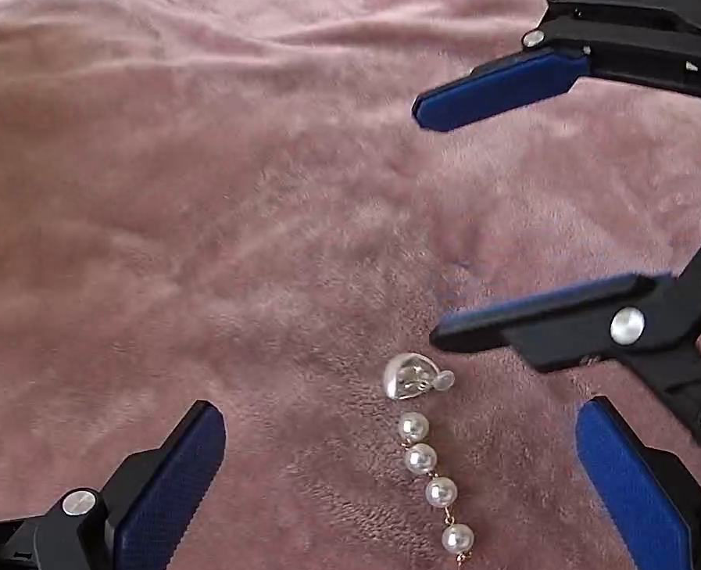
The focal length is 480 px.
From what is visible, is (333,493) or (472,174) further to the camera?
(472,174)

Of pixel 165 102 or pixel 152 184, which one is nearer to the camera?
pixel 152 184

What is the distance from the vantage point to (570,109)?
260 millimetres

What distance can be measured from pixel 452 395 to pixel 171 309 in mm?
116

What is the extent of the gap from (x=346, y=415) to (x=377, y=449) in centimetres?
1.7

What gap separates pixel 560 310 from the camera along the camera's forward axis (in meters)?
0.101

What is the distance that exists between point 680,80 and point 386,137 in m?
0.155

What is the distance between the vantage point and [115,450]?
15.0 cm

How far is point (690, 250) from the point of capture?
0.746 ft

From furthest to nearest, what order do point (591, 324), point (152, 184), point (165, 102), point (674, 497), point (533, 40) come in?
1. point (165, 102)
2. point (152, 184)
3. point (533, 40)
4. point (591, 324)
5. point (674, 497)

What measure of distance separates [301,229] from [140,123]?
0.104 metres

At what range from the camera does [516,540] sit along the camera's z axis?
0.156 m

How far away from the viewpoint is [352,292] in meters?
0.201

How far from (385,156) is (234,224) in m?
0.083

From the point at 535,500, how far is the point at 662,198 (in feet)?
0.632

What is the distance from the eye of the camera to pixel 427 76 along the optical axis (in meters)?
0.266

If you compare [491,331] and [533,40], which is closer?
[491,331]

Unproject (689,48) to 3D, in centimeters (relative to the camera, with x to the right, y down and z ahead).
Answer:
(9.4, -6.7, 9.8)

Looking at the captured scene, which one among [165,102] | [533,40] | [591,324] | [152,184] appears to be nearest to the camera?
[591,324]

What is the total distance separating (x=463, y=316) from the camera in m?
0.117

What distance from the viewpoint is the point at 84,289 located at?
0.175 m

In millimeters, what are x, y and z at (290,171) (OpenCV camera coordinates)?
(-29, -53, 222)

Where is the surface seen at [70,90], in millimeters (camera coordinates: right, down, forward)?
(-161, -107, 222)
